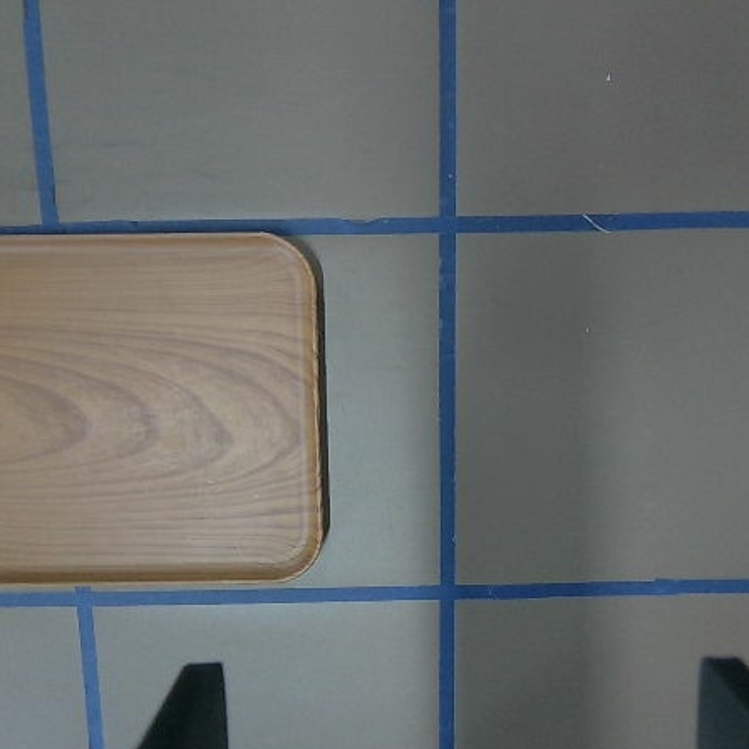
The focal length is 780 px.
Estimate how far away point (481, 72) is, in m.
0.460
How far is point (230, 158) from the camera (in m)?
0.467
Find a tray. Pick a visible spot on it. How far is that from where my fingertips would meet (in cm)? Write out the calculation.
Where the fingertips would meet: pixel (456, 679), depth ≈ 16.0 cm
Tray: pixel (87, 408), depth ≈ 49.3 cm
Ahead = object depth - fingertip depth = 49.3 - 16.0 = 33.3 cm
Right of the fingertips ≈ -21.0 cm
Down from the fingertips ≈ -5.2 cm
Distance = √(ahead² + right² + down²) = √(33.3² + (-21.0)² + (-5.2)²) = 39.7 cm
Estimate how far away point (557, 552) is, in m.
0.516
